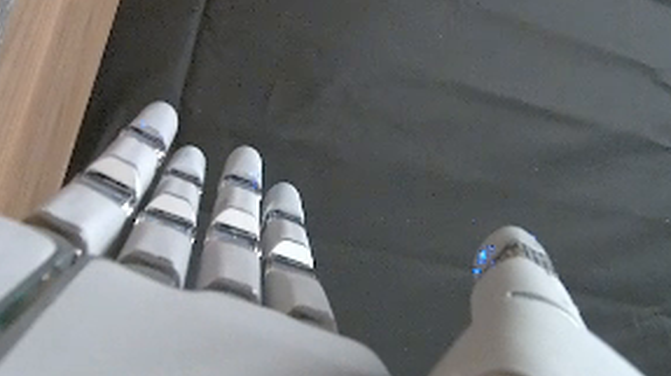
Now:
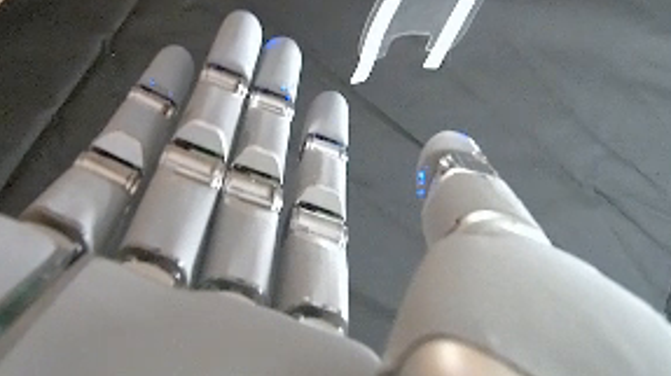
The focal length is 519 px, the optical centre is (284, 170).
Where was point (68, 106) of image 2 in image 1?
[210, 4]
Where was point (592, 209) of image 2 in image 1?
out of view
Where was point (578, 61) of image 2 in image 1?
out of view
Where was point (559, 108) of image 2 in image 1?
out of view
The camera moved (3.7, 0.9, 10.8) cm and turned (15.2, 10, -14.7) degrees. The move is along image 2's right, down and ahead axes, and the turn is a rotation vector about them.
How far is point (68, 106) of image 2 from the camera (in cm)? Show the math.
In image 1: (210, 4)
Lens distortion: small, but non-square pixels can throw off triangulation
Estimated depth: about 46.0 cm
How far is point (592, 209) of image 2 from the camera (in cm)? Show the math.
In image 1: out of view, so can't triangulate
Estimated depth: about 67.2 cm
